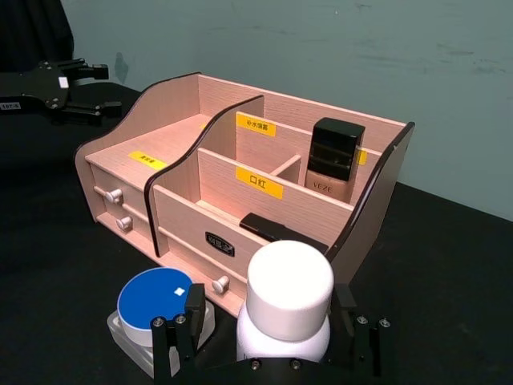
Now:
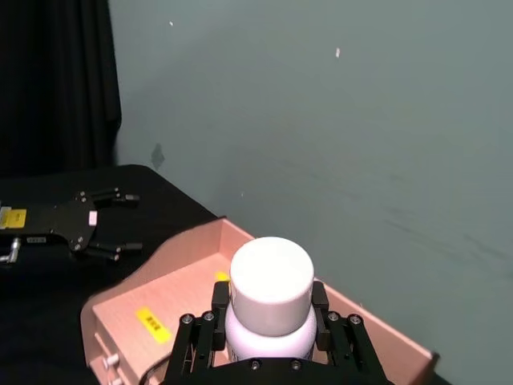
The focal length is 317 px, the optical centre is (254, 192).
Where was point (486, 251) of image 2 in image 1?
[451, 53]
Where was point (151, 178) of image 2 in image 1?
[120, 90]
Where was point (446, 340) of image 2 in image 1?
[422, 156]
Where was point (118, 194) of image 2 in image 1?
[84, 64]
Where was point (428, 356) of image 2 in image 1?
[403, 125]
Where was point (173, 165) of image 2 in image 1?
[139, 71]
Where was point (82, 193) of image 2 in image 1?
[46, 63]
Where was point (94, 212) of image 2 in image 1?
[64, 78]
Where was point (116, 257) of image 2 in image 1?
[97, 113]
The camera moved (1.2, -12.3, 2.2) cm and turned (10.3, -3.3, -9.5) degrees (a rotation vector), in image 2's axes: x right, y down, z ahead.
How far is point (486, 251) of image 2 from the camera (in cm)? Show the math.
In image 1: (451, 53)
Lens distortion: small
Corrected for the turn = (451, 53) rotated by (-10.3, 3.3, 9.5) degrees = (482, 147)
Shift in y = 147 − 251 = -104 px
Pixels from centre = 147 − 192 = -45 px
Depth = (focal length × move down − pixels from centre × move ahead) / shift = (317 × (-12.3) − (-45) × 2.2) / (-104) = (-3899.1 − (-99)) / (-104) = -3800.1 / (-104) = 36.5 cm
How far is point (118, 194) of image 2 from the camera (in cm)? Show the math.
In image 1: (84, 64)
Lens distortion: small
Corrected for the turn = (84, 64) rotated by (-10.3, 3.3, 9.5) degrees = (133, 106)
Shift in y = 106 − 194 = -88 px
Pixels from centre = 106 − 192 = -86 px
Depth = (focal length × move down − pixels from centre × move ahead) / shift = (317 × (-12.3) − (-86) × 2.2) / (-88) = (-3899.1 − (-189.2)) / (-88) = -3709.9 / (-88) = 42.2 cm
